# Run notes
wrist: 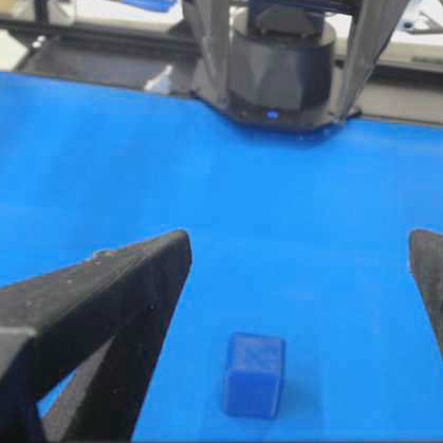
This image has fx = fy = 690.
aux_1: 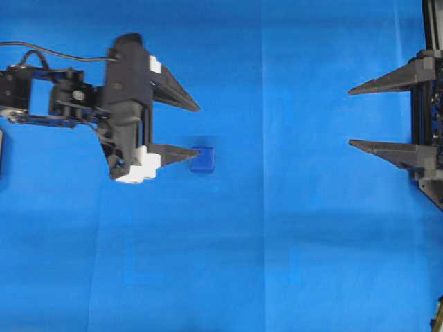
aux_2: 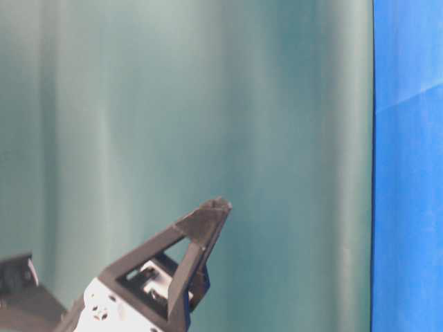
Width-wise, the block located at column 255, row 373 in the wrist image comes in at 3.7 cm.
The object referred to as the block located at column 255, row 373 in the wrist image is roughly 5.5 cm long.
